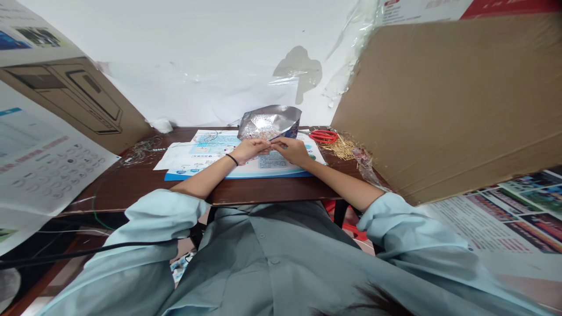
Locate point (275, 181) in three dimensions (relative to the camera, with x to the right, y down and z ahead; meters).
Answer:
(-0.010, 0.076, 0.354)

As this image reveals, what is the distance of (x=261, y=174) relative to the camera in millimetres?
366

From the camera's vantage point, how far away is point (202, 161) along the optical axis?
1.313 ft

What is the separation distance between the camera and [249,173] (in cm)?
36.7

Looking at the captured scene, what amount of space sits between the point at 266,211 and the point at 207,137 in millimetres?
383

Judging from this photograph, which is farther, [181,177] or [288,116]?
[288,116]

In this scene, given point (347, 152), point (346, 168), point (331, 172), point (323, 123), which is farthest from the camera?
point (323, 123)

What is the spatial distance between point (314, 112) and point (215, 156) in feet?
1.352

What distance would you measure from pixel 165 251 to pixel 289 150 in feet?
1.037

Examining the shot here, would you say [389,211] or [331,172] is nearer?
[389,211]

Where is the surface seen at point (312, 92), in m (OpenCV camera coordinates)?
(0.112, -0.293, 0.465)

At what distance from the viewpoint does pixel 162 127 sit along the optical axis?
48.9 cm

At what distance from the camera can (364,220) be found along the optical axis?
0.276m

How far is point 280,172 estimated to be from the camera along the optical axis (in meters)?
0.371

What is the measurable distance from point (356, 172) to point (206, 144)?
469 mm

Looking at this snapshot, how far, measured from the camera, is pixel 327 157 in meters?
0.432

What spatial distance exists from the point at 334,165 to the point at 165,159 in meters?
0.486

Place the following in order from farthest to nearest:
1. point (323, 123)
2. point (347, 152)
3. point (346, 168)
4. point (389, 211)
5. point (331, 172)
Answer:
point (323, 123)
point (347, 152)
point (346, 168)
point (331, 172)
point (389, 211)

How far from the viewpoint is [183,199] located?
0.794ft

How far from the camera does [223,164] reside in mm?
328

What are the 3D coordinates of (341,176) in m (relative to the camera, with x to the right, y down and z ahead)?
(0.141, 0.052, 0.315)

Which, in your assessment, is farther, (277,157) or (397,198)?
(277,157)

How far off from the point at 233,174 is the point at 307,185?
0.192 metres
